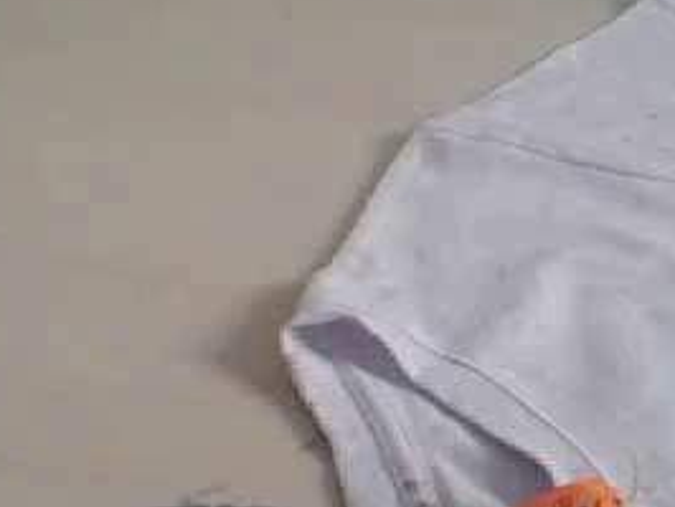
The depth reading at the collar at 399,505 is 14.2 inches.
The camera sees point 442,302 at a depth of 17.4 inches.
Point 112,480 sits 14.3 inches from the camera.
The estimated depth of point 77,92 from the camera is 22.3 inches.
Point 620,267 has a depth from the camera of 18.4 inches.
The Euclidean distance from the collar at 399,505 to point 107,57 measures 12.4 inches.
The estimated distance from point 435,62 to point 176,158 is 5.9 inches.
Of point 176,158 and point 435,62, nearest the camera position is point 176,158.
